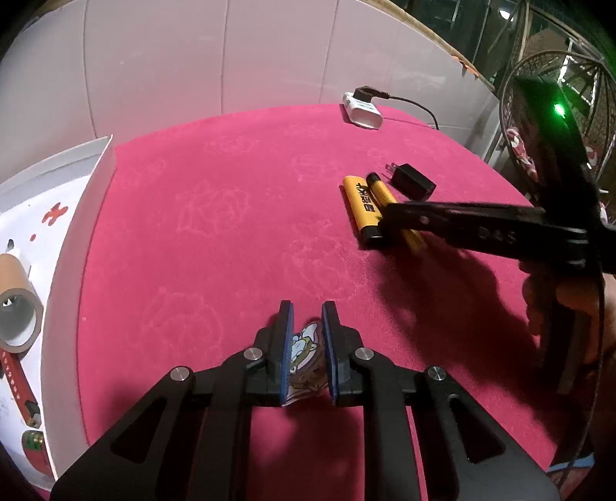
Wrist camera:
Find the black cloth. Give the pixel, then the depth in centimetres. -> black cloth not visible
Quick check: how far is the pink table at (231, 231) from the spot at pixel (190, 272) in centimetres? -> approx. 4.2 cm
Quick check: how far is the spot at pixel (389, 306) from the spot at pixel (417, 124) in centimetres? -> approx. 46.5 cm
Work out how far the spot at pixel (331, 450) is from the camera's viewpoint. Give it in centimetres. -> approx. 8.5 cm
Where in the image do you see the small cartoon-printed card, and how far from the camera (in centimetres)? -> (305, 357), 10.5 cm
